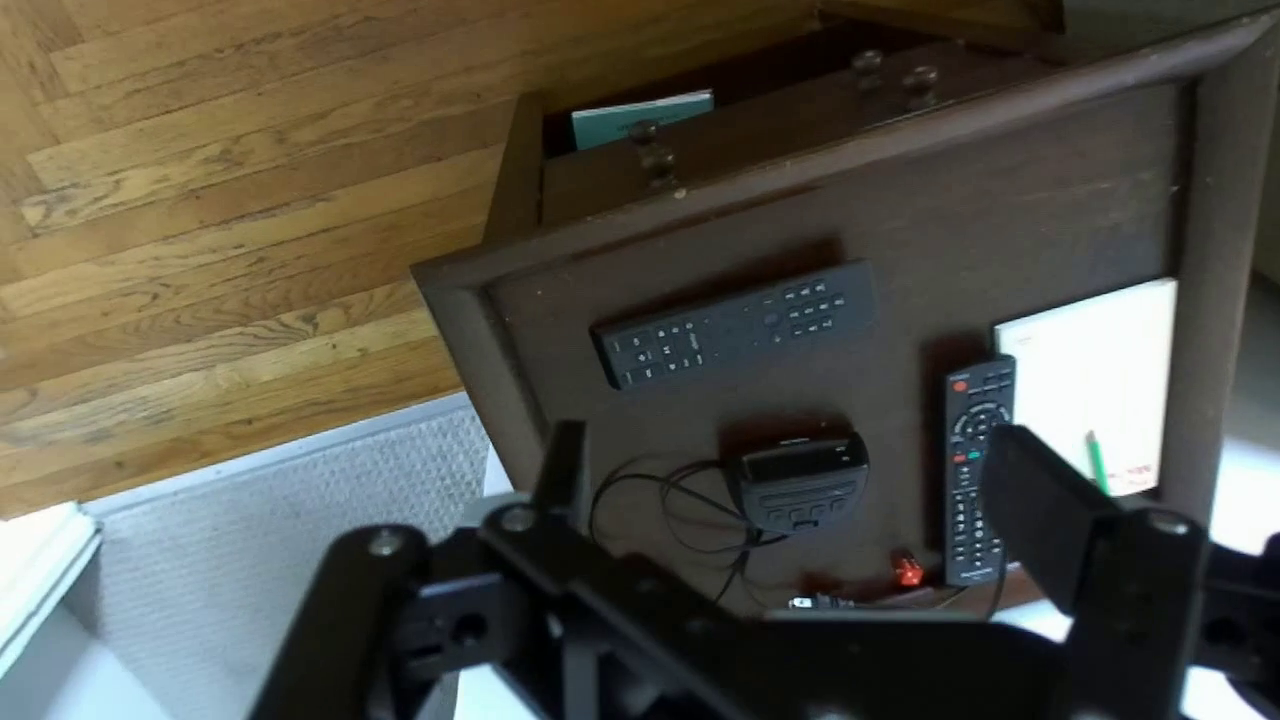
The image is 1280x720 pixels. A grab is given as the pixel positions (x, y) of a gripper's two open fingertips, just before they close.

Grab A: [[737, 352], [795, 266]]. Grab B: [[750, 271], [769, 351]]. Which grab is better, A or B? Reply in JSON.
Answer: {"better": "B", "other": "finger_hits_object"}

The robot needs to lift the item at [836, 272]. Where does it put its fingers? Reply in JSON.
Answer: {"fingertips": [[708, 267], [751, 369]]}

